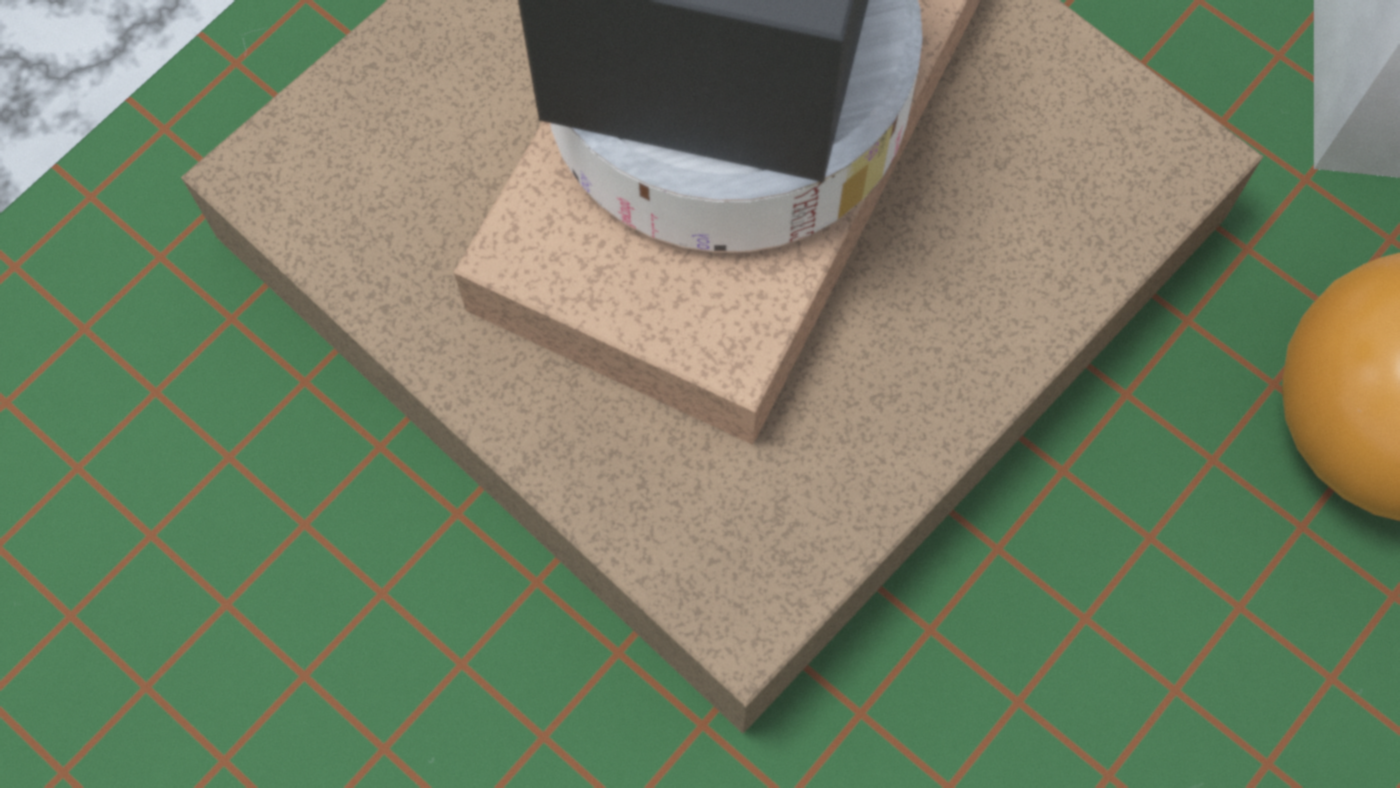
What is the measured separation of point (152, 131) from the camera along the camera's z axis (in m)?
0.494

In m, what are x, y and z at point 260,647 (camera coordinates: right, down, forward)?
(-0.108, 0.062, 0.445)

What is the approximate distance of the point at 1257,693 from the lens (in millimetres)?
440

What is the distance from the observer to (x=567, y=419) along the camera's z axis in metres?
0.426

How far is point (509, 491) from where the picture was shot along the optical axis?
1.406 ft

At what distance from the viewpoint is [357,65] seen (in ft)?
1.507

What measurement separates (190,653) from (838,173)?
19.8 centimetres

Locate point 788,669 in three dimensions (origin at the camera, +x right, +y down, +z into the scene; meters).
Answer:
(0.020, 0.064, 0.417)

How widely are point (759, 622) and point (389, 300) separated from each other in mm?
119

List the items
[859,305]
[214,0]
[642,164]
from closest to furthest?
[642,164], [859,305], [214,0]

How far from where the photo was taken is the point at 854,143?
0.387 metres

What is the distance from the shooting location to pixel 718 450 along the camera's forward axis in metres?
0.423

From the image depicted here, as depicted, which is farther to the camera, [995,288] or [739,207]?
[995,288]

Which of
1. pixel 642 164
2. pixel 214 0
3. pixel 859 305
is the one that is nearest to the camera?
pixel 642 164

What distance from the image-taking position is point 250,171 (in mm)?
449

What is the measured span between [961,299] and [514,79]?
12.6cm

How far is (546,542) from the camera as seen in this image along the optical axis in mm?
445

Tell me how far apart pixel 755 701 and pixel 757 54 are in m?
0.151

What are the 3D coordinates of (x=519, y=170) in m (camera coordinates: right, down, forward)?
(-0.042, -0.052, 0.422)

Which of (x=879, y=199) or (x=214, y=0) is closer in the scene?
(x=879, y=199)

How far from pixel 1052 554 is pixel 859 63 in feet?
0.453

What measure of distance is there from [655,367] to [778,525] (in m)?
0.047

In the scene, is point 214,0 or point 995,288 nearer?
point 995,288
